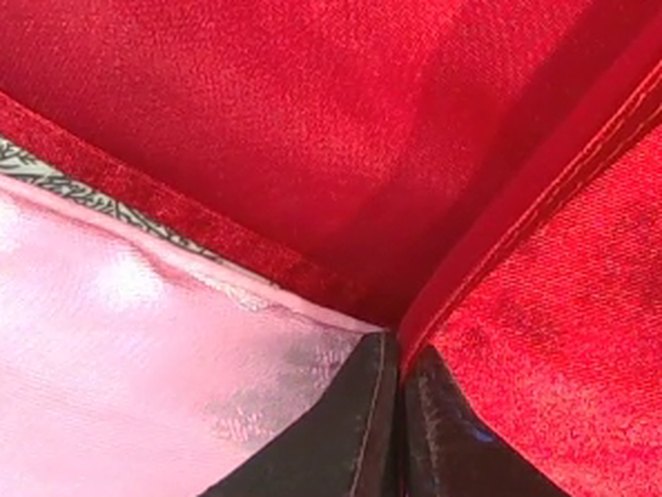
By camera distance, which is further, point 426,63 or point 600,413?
point 600,413

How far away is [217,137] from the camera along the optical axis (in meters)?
0.14

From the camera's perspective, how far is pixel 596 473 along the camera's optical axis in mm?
168

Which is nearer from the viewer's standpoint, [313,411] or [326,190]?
[313,411]

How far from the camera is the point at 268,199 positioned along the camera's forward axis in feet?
0.47

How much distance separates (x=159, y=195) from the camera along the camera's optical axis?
14.0 centimetres

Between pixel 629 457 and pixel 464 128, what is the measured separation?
0.249ft

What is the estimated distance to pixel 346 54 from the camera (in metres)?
0.14

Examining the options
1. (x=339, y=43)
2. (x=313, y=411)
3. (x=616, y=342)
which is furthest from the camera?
(x=616, y=342)

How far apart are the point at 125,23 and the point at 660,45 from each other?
83mm

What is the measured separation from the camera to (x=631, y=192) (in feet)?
0.48

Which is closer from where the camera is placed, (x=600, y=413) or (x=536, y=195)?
(x=536, y=195)

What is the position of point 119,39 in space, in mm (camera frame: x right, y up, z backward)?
(-31, 31, -132)

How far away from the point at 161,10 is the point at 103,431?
6.8cm

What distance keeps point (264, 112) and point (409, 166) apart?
0.03 metres

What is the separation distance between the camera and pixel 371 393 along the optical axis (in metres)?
0.11

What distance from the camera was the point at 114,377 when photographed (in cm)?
14.1

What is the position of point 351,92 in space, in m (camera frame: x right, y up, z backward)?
(0.003, 0.025, -0.140)

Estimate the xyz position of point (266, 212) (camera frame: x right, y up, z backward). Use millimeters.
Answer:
(-10, 6, -146)

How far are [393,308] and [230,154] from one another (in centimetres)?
3.9

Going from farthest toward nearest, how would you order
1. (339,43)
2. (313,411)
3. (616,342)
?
(616,342) → (339,43) → (313,411)

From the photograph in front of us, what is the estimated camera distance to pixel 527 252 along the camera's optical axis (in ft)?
0.49

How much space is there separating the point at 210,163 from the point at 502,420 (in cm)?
7.0
